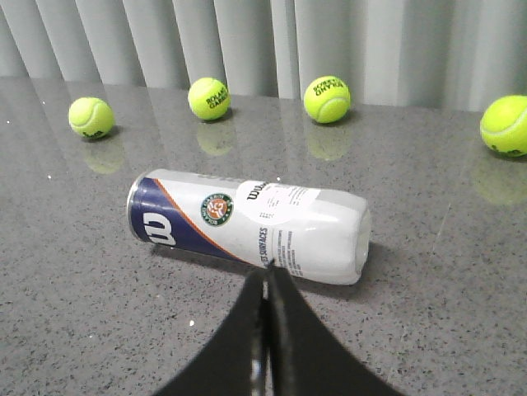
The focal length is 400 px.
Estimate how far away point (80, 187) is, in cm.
53.8
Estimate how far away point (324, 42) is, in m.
0.66
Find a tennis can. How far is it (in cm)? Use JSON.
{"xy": [314, 231], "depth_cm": 30.1}
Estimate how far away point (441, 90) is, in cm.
62.3
